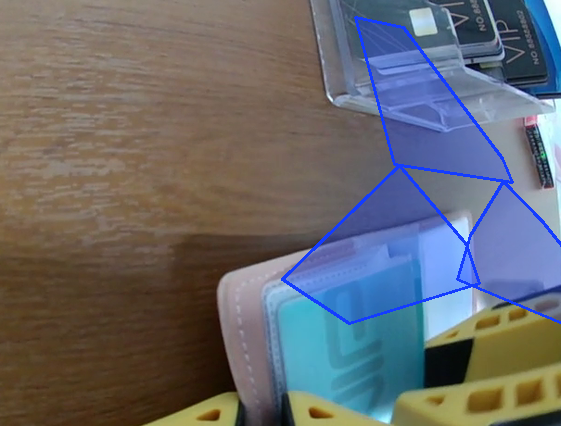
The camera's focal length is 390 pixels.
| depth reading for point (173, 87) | 9.0cm |
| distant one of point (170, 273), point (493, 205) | Point (493, 205) |
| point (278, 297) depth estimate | 9.2cm |
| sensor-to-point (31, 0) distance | 6.5cm |
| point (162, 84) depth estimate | 8.8cm |
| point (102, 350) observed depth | 7.3cm |
